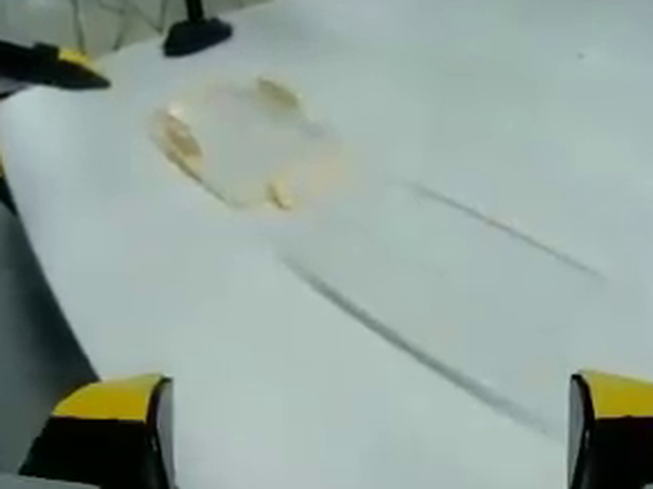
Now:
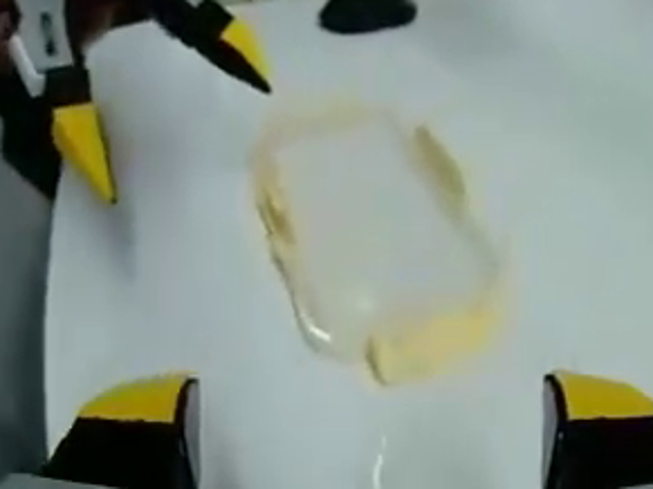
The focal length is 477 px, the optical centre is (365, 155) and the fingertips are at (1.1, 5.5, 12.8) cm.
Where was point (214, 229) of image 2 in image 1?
[140, 172]
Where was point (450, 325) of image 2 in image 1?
[315, 168]
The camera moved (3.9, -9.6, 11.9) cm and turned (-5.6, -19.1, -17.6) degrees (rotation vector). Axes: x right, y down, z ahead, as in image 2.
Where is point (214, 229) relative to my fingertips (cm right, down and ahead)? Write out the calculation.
In image 1: (140, 172)
Lens distortion: noticeable, but triangulation still works here
Corrected for the turn = (140, 172) rotated by (5.6, 19.1, 17.6) degrees = (322, 86)
Parallax in y = 86 − 229 = -143 px
Pixels from centre = 86 − 155 = -69 px
Depth = (focal length × move down − pixels from centre × move ahead) / parallax = (477 × (-9.6) − (-69) × 11.9) / (-143) = (-4579.2 − (-821.1)) / (-143) = -3758.1 / (-143) = 26.3 cm
Right of the camera ≈ -8.7 cm
Down from the camera ≈ 4.3 cm
Offset = (right, down, depth) − fingertips = (-8.7, 4.3, 26.3) − (1.1, 5.5, 12.8) = (-9.8, -1.2, 13.5) cm
Would closing now pinch that exact spot? no
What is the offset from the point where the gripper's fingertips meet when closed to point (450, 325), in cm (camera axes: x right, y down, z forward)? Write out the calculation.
In image 1: (315, 168)
Lens distortion: small
Corrected for the turn = (315, 168) rotated by (5.6, 19.1, 17.6) degrees = (479, 130)
Parallax in y = 130 − 325 = -195 px
Pixels from centre = 130 − 155 = -25 px
Depth = (focal length × move down − pixels from centre × move ahead) / parallax = (477 × (-9.6) − (-25) × 11.9) / (-195) = (-4579.2 − (-297.5)) / (-195) = -4281.7 / (-195) = 22.0 cm
Right of the camera ≈ 4.1 cm
Down from the camera ≈ 8.2 cm
Offset = (right, down, depth) − fingertips = (4.1, 8.2, 22.0) − (1.1, 5.5, 12.8) = (3.0, 2.7, 9.2) cm
Would closing now pinch that exact spot? no
